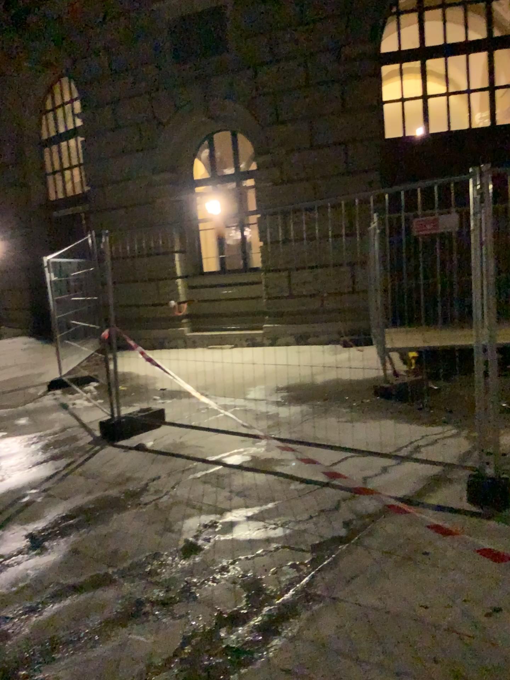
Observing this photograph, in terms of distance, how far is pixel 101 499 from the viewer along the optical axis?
383 cm

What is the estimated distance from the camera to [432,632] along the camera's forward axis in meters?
2.23

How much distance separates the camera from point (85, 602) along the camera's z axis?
2.61m

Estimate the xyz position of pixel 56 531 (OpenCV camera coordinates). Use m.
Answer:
(-1.18, 1.19, 3.38)

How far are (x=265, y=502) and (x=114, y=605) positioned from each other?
4.12 feet

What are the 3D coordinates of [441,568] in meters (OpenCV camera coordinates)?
(0.87, 1.10, 2.64)

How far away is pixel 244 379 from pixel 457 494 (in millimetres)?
1861

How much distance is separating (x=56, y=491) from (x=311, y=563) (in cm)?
209

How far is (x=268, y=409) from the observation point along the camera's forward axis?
4422 mm

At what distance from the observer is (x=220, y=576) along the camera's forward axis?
274cm

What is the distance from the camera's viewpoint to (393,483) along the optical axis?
362 centimetres

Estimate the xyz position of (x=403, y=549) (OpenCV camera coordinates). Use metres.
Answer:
(0.75, 1.09, 2.84)

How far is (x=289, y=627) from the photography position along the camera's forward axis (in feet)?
7.66

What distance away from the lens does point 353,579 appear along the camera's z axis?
263 centimetres

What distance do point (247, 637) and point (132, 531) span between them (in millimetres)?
1234

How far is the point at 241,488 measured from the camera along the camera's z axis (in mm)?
3834
